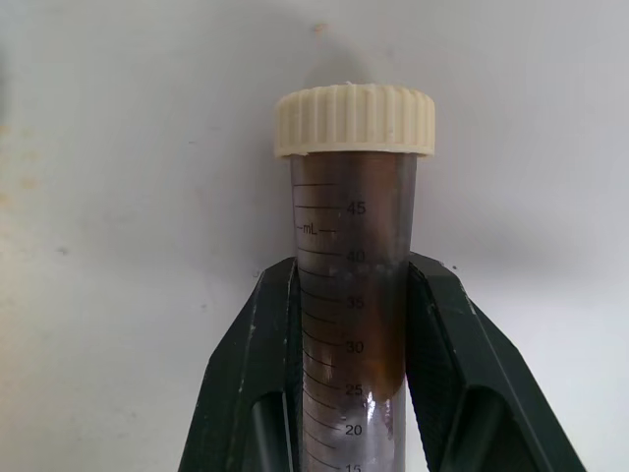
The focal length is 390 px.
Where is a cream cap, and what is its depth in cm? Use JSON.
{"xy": [350, 117], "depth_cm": 6.9}
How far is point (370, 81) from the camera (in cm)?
9.5
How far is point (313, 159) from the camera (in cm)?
7.6
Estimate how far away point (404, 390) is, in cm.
9.0
